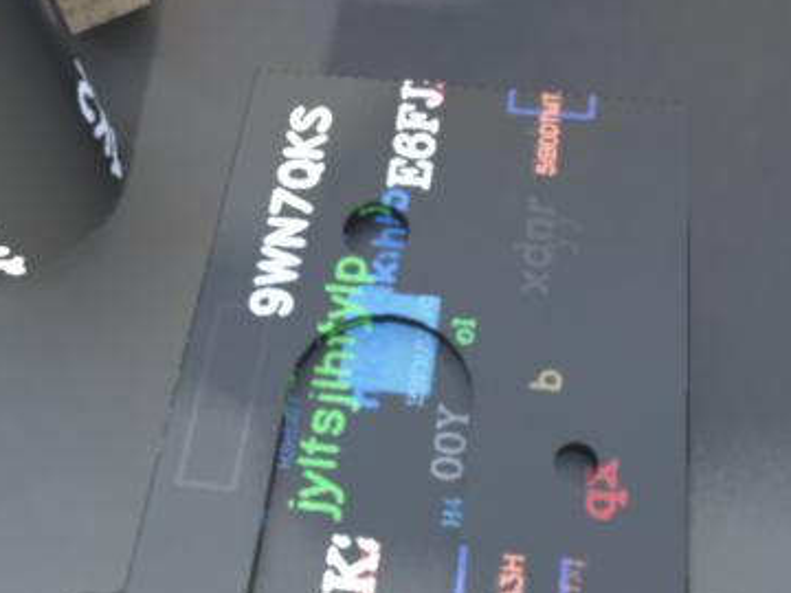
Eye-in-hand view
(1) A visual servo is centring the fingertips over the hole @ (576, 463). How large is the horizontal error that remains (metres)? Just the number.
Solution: 0.038
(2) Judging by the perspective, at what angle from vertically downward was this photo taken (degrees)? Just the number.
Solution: 27
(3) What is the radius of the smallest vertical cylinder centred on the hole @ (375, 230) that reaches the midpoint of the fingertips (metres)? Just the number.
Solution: 0.074
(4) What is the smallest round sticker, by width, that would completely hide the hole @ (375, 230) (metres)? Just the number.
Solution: 0.012
